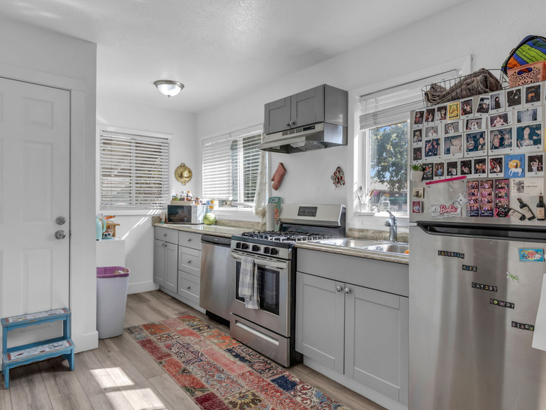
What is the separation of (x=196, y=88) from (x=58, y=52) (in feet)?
5.22

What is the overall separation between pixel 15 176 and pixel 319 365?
8.79 ft

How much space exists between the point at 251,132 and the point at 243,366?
2.70 metres

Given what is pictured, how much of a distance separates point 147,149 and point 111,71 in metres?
1.42

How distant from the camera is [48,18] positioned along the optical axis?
2.69 meters

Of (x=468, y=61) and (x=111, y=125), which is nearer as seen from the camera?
(x=468, y=61)

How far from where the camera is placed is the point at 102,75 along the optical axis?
12.7 feet

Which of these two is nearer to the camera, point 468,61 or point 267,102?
point 468,61

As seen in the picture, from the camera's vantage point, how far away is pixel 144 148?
501cm

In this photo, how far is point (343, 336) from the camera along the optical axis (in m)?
2.40

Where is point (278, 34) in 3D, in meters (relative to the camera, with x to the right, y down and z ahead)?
(0.04, -1.38, 2.93)

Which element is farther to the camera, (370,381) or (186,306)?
(186,306)

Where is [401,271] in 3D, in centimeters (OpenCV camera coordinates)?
(73, 38, 207)

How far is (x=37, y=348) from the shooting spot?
2640mm

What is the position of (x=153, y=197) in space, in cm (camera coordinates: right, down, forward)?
(-170, -11, 510)

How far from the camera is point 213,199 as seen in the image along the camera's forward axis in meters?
5.17

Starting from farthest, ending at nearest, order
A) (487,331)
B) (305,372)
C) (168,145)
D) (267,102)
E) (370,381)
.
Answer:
(168,145), (267,102), (305,372), (370,381), (487,331)

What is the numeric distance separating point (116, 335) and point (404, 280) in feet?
8.70

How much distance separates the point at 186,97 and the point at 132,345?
3023 mm

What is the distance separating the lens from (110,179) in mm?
4731

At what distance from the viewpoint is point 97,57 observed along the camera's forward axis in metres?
3.42

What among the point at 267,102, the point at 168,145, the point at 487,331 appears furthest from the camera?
the point at 168,145

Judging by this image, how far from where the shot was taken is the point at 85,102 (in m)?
3.04
